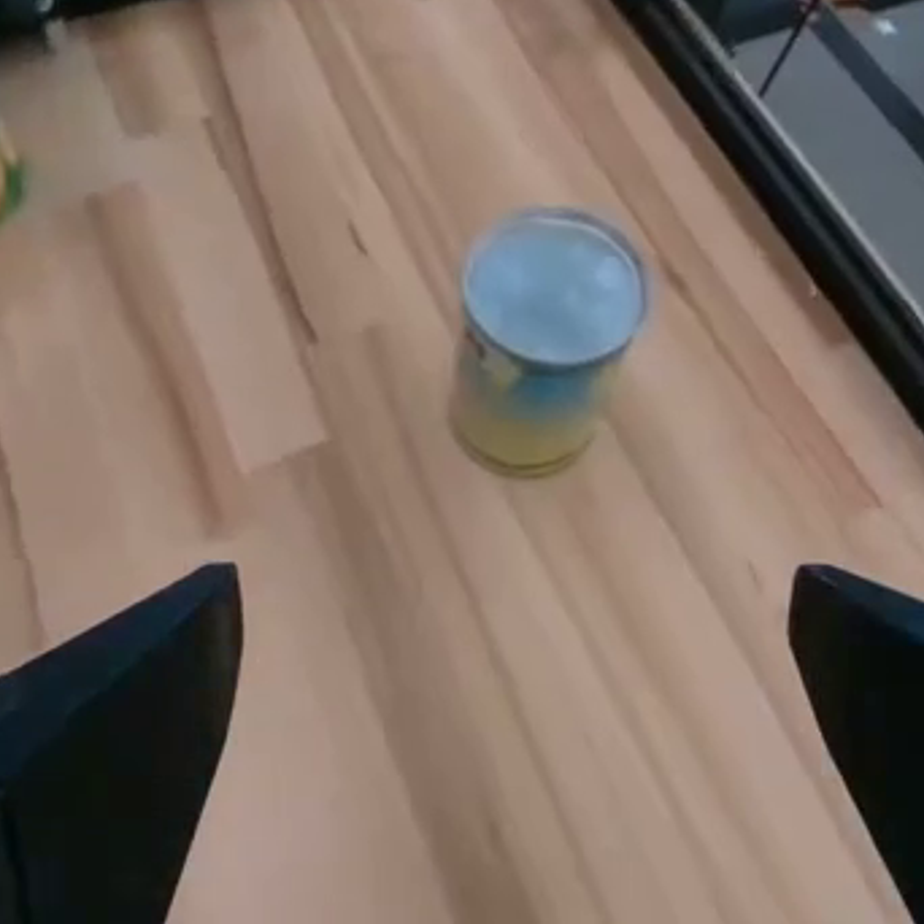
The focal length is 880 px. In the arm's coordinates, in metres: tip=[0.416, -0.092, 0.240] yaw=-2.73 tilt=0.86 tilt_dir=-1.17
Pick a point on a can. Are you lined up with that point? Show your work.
Can: pixel (549, 339)
Spot straight below the gripper: (464, 812)
Gap right in the picture: about 0.027 m
Gap up in the picture: about 0.145 m
Picture right, in the arm's axes = (cos(yaw), sin(yaw)) = (cos(-2.73), sin(-2.73)) = (-0.916, -0.400)
Picture up, in the arm's axes = (-sin(yaw), cos(yaw)) = (0.400, -0.916)
Move = gap right * picture right + gap up * picture up = 0.027 * (-0.916, -0.400) + 0.145 * (0.400, -0.916) = (0.033, -0.144) m
New position = tip + move = (0.416, -0.092) + (0.033, -0.144) = (0.449, -0.236) m
Length of the move = sqrt(0.033^2 + (-0.144)^2) = 0.148 m
Lined up (within 0.02 m)? 0.148 >= 0.02, so no
